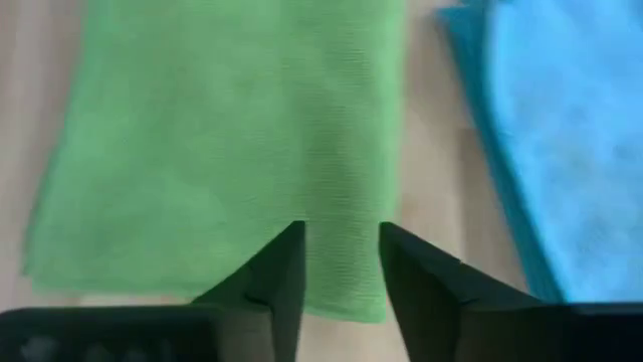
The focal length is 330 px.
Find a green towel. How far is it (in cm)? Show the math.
Pixel: (228, 137)
Opposite edges: (63, 131), (395, 161)
Size in pixels = sqrt((395 - 63)**2 + (161 - 131)**2) = 333 px
Actual size ~ 15.9 cm
Distance from the camera = focal length * actual size / size in pixels = 330 * 15.9 / 333 = 15.8 cm
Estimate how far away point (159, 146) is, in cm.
15.3
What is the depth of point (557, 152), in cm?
15.7
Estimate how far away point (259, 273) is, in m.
0.070
